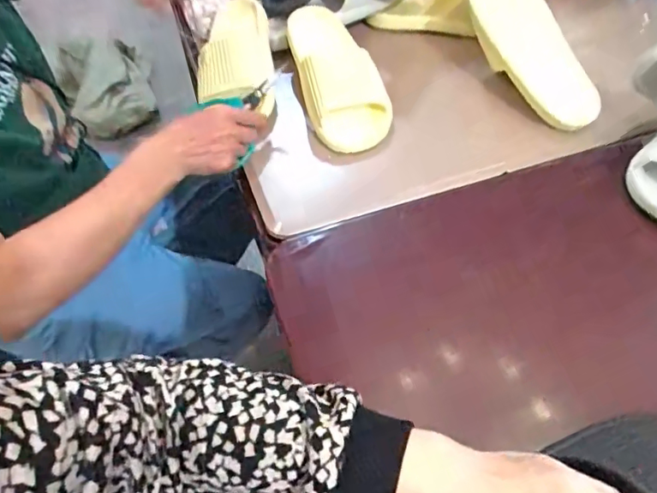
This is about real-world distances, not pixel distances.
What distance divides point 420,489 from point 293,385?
0.347 ft

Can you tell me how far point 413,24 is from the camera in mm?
815

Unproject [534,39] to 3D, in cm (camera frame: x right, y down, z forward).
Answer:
(29.0, -29.1, 70.2)

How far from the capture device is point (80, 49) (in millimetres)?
1765

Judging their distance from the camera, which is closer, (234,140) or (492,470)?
(492,470)

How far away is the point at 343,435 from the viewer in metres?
0.332

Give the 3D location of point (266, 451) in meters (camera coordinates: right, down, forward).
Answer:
(-0.039, 0.131, 0.338)

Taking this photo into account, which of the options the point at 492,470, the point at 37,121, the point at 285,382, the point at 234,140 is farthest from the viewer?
the point at 37,121

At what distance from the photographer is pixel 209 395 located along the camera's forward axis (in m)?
0.350

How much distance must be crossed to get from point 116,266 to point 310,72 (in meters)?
0.514

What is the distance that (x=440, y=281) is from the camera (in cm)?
60.0

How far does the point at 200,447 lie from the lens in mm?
341

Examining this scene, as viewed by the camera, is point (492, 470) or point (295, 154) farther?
point (295, 154)

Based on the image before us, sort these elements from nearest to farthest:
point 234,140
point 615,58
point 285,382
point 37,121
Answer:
point 285,382 < point 234,140 < point 37,121 < point 615,58

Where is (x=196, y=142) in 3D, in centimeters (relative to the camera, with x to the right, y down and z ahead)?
(-14.7, -11.6, 57.6)

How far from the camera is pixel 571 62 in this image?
26.68 inches

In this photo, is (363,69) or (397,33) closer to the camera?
(363,69)

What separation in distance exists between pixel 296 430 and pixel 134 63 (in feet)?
6.411

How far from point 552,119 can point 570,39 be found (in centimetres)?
26.7

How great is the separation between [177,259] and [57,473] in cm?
66.8

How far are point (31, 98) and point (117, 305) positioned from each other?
0.388 meters

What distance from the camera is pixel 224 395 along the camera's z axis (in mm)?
351

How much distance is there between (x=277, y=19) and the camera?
32.10 inches
